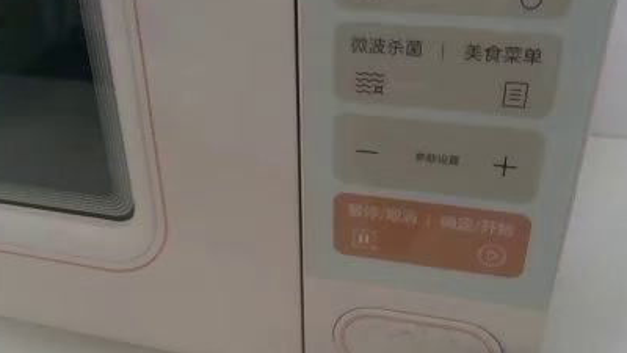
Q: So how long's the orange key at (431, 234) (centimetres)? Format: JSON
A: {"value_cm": 6.0}
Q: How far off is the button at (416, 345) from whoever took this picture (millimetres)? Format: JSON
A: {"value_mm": 212}
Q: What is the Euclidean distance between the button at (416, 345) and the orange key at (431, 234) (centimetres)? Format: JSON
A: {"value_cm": 4.6}
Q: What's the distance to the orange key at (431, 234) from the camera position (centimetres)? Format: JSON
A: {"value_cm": 18.9}
